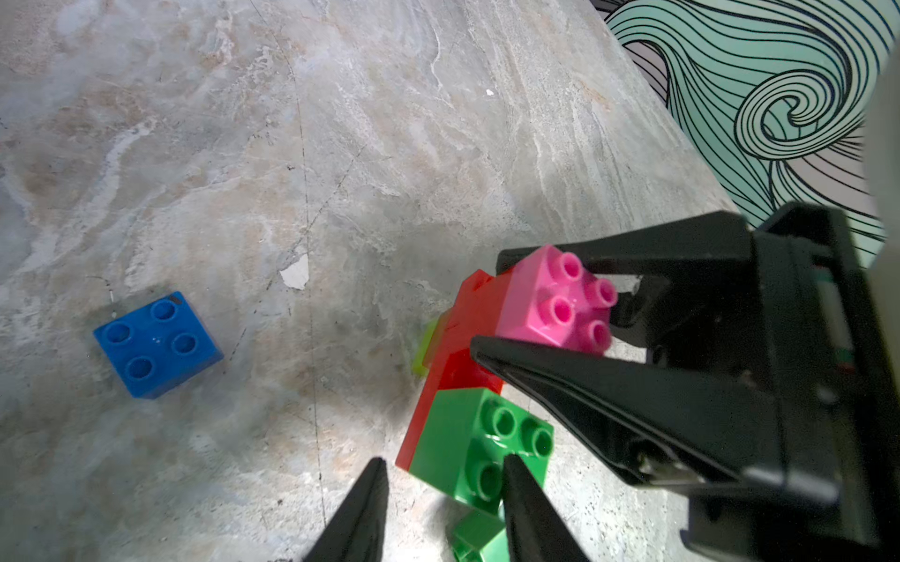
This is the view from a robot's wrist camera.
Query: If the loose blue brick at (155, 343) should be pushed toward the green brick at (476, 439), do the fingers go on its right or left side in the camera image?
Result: left
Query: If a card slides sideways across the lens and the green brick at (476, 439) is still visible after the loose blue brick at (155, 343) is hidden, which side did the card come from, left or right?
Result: left
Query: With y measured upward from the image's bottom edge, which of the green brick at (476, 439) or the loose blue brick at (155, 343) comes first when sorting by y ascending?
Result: the green brick
